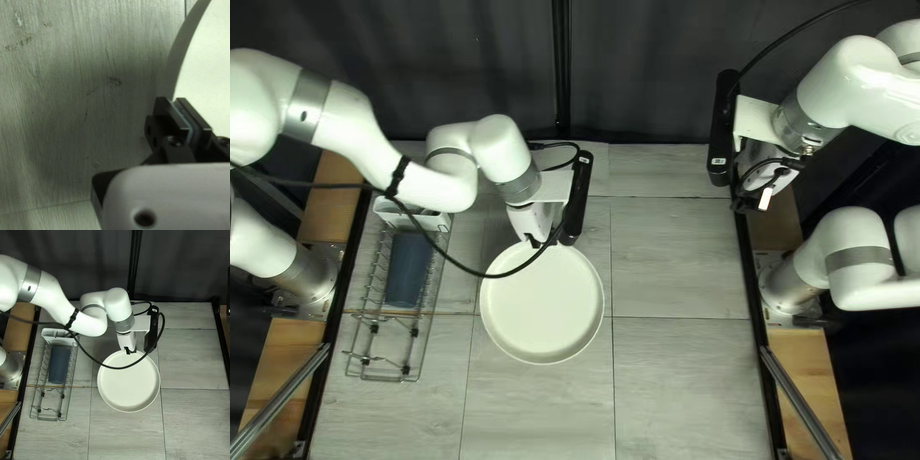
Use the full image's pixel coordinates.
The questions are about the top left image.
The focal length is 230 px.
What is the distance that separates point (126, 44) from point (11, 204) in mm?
302

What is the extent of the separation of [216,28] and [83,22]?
194 mm

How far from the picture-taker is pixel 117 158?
0.368 meters

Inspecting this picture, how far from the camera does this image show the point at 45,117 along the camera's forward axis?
0.326 m

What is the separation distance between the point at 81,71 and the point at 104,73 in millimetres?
32

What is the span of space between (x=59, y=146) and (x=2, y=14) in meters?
0.198

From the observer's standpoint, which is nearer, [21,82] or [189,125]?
[189,125]

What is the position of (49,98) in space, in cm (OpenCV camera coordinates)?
(-9.4, -2.4, 32.0)

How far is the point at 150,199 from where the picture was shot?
2.85 inches

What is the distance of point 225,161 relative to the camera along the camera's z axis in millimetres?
114

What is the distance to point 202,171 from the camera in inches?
3.30

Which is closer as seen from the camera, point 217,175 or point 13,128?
point 217,175

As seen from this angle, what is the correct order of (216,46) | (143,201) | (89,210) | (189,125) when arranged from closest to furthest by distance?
(143,201) → (189,125) → (216,46) → (89,210)

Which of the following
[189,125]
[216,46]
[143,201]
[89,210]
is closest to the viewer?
[143,201]

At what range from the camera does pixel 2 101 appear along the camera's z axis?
0.306m

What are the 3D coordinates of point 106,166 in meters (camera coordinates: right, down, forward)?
(-0.014, 0.082, 0.367)

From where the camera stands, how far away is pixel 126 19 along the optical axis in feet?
1.032

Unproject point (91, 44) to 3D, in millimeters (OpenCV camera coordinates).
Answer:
(-33, -96, 314)

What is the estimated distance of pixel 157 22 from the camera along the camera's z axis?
0.326m

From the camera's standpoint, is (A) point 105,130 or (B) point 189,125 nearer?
(B) point 189,125

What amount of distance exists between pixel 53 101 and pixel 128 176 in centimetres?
26.3

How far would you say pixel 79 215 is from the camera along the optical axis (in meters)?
0.379
